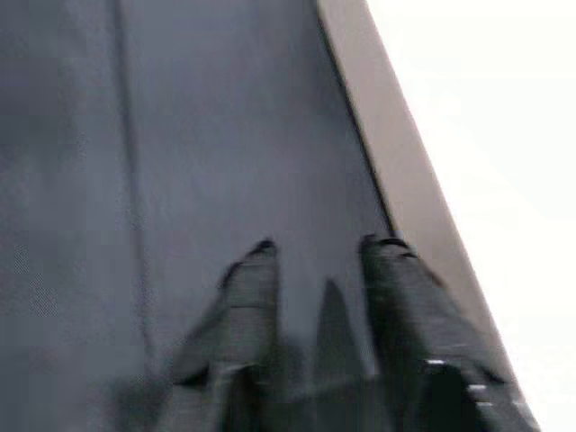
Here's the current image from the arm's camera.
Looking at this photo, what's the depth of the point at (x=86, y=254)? Around 4.8 inches
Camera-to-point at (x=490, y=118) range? Around 4.6 inches
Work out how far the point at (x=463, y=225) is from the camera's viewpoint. Around 3.9 inches
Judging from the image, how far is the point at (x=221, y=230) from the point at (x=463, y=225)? Around 3.2 inches
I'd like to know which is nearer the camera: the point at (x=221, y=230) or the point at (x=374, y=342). The point at (x=374, y=342)
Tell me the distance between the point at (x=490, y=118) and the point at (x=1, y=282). Around 6.4 inches
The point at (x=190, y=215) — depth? Around 5.3 inches
